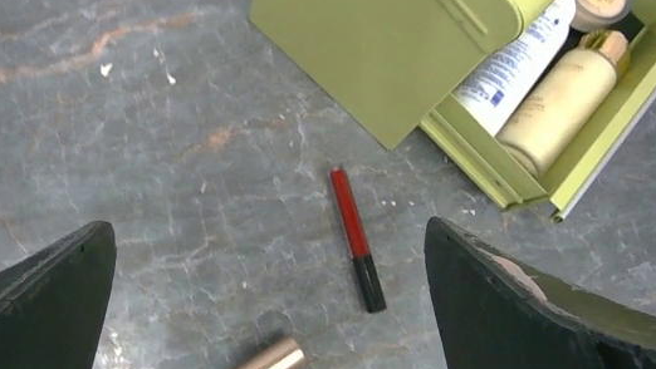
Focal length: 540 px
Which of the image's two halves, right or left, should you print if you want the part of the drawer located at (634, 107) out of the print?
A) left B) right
A
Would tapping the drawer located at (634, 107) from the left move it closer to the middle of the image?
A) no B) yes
A
